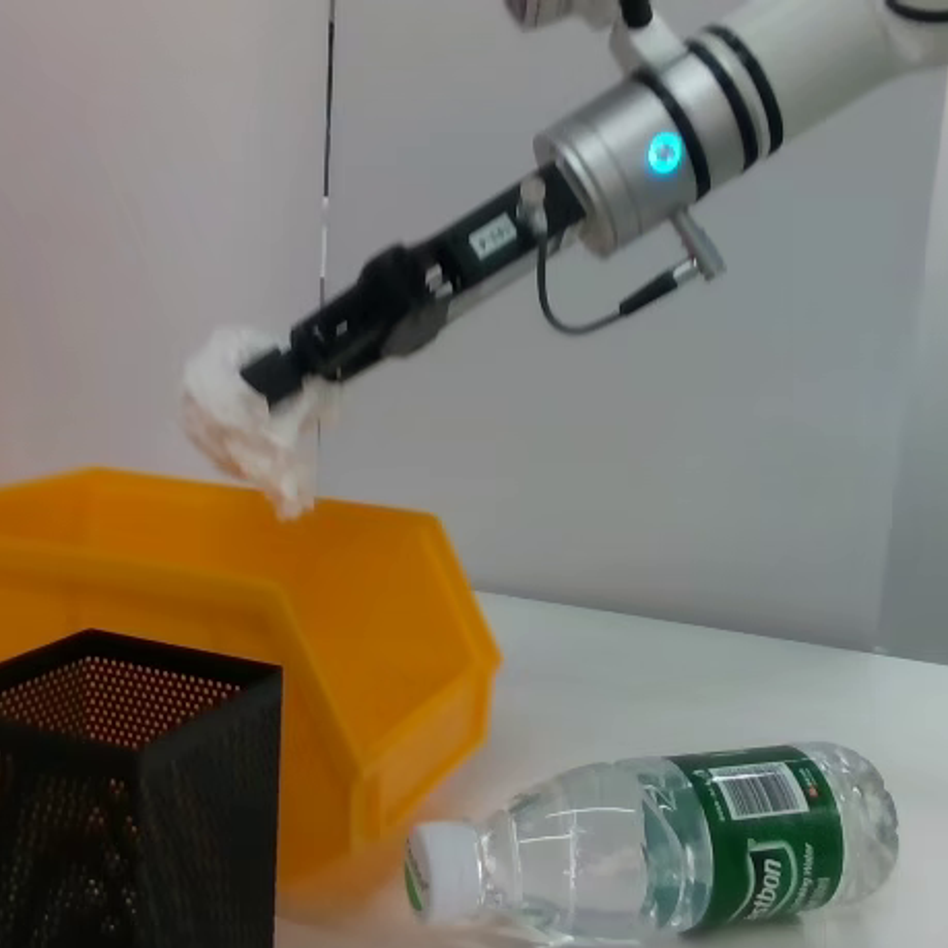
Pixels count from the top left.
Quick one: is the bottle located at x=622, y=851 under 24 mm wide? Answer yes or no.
No
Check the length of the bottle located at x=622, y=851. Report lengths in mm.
182 mm
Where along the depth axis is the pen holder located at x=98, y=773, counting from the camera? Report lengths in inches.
12 in
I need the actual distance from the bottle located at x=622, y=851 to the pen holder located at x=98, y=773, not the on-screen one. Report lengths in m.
0.19 m
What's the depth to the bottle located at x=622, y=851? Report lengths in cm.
42 cm
